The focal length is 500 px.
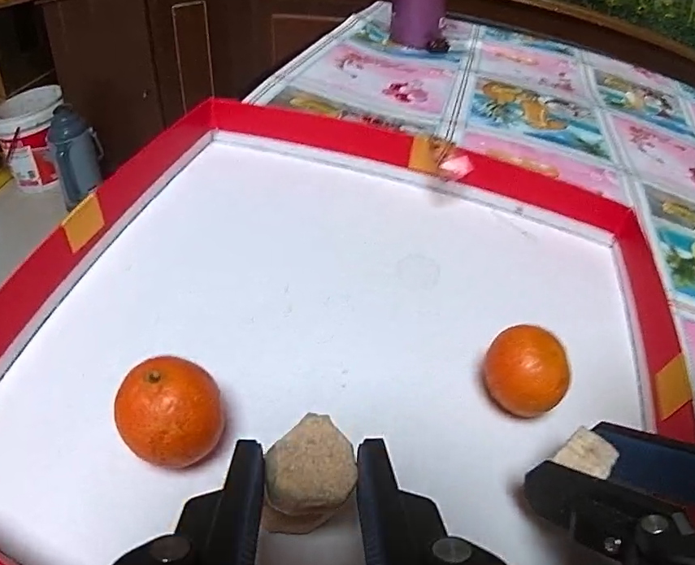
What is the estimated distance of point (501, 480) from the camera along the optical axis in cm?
15.2

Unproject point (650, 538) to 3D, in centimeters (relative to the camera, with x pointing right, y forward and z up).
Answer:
(7.2, 8.9, -5.6)

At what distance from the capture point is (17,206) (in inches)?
60.31

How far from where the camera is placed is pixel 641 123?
44.2cm

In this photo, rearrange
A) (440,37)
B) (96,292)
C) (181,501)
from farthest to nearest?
(440,37) → (96,292) → (181,501)

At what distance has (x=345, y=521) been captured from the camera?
137 mm

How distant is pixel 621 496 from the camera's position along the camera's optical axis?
0.355ft

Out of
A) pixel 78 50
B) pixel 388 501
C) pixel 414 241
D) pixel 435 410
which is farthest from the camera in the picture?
pixel 78 50

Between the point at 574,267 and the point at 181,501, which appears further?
the point at 574,267

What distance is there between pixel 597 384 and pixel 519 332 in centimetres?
5.7

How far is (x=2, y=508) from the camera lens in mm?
122

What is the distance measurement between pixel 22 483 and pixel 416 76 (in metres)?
0.450

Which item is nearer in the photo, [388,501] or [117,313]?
[388,501]

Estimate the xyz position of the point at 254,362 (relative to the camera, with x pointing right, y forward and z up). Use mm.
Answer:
(-34, 178, -29)

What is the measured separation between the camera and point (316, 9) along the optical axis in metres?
1.249

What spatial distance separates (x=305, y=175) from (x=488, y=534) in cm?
20.6

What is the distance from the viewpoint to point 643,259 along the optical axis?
226 millimetres

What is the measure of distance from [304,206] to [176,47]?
134.1cm

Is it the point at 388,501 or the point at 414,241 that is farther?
the point at 414,241

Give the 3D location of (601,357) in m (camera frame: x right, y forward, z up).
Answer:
(0.114, 0.201, -0.031)

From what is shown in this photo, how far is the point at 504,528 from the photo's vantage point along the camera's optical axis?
13.9cm

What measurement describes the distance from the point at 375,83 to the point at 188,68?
3.876ft

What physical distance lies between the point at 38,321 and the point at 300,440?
0.132 meters
